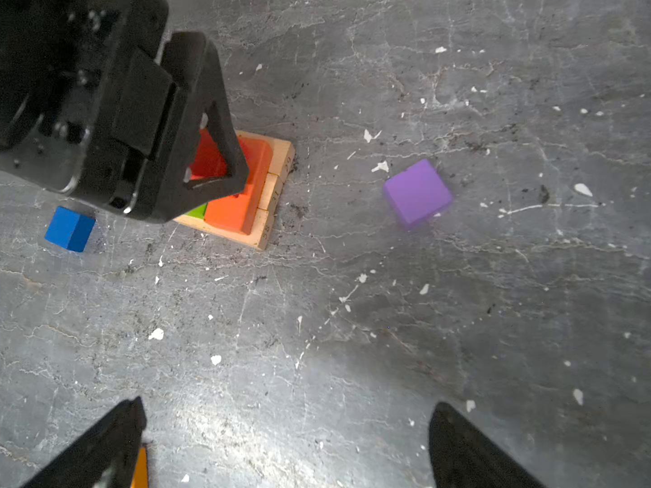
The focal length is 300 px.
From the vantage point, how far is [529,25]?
0.719 feet

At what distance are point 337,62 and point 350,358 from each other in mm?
202

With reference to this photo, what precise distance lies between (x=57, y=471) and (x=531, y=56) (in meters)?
0.29

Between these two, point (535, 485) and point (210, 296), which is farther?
point (210, 296)

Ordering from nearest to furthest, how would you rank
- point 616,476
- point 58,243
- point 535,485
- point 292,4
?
point 535,485 < point 616,476 < point 58,243 < point 292,4

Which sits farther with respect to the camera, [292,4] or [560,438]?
[292,4]

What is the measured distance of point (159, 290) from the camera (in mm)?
218

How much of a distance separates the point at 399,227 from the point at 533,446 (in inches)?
4.96

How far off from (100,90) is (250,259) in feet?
0.48

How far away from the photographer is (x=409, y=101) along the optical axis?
0.723 feet

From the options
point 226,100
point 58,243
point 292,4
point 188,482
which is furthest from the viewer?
point 292,4

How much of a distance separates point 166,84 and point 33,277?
268 mm

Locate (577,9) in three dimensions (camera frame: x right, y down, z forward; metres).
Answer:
(0.159, -0.141, 0.217)

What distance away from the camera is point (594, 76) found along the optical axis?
206 mm

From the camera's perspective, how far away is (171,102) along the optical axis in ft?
0.32

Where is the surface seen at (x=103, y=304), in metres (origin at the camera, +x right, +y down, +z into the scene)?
(-0.180, 0.046, 0.223)

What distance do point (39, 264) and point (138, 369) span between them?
0.467 feet

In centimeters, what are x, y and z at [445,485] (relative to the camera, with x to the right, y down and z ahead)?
(3.2, 6.3, 9.0)

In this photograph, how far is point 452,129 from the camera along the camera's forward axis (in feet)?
0.69

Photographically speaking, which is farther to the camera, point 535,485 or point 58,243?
point 58,243

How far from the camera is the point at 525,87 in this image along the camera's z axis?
8.30 inches

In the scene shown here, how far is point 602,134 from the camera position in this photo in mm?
199

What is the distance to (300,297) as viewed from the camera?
20.2cm
